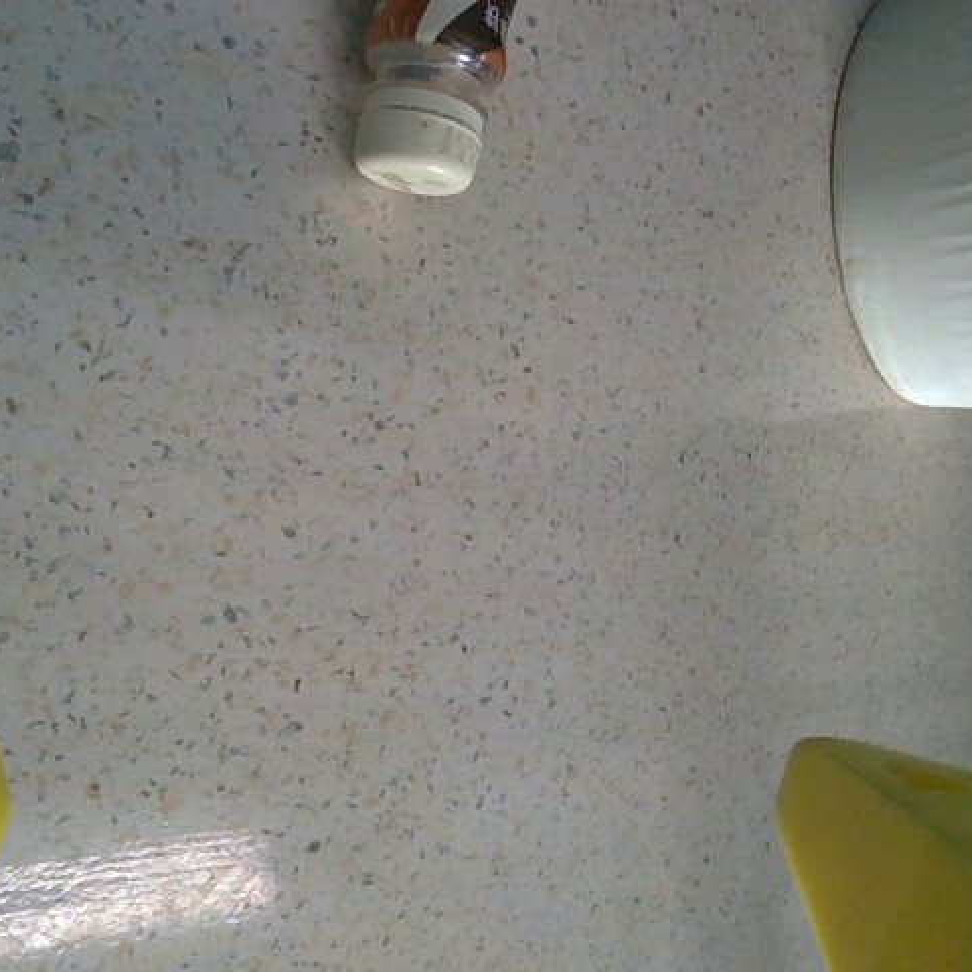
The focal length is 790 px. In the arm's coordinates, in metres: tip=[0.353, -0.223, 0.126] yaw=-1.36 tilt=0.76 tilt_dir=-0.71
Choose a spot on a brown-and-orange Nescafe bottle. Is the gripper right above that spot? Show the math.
Brown-and-orange Nescafe bottle: pixel (434, 51)
Spot straight below the gripper: (99, 615)
Gap right in the image ≈ 0.071 m
Gap up in the image ≈ 0.135 m
Image right, in the arm's axes = (cos(yaw), sin(yaw)) = (cos(-1.36), sin(-1.36)) = (0.209, -0.978)
Image up, in the arm's axes = (-sin(yaw), cos(yaw)) = (0.978, 0.209)
Move = gap right × image right + gap up × image up = 0.071 × (0.209, -0.978) + 0.135 × (0.978, 0.209) = (0.147, -0.041) m
Target = tip + move = (0.353, -0.223) + (0.147, -0.041) = (0.500, -0.264) m
Length of the move = √(0.147² + (-0.041)²) = 0.153 m
Lined up (within 0.02 m)? 0.153 ≥ 0.02, so no
